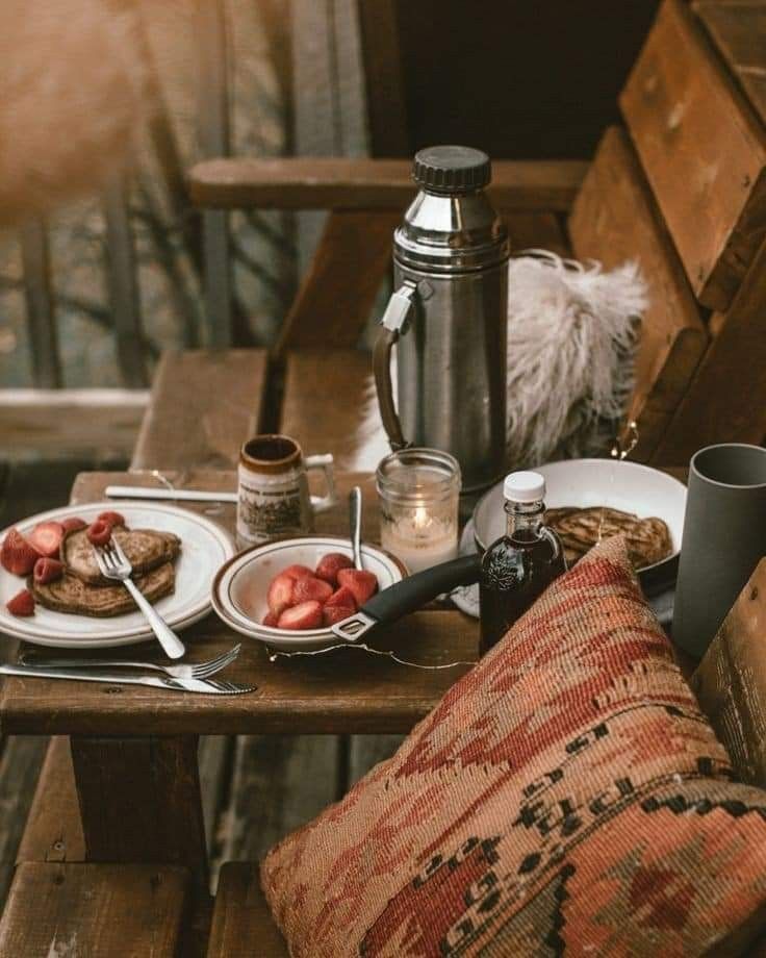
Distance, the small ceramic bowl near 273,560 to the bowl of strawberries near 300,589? 0.07 m
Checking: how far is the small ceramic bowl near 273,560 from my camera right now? 1.66 m
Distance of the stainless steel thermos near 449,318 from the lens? 1.75 m
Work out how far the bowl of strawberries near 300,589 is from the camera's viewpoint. 1.60 m
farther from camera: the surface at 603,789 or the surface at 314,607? the surface at 314,607
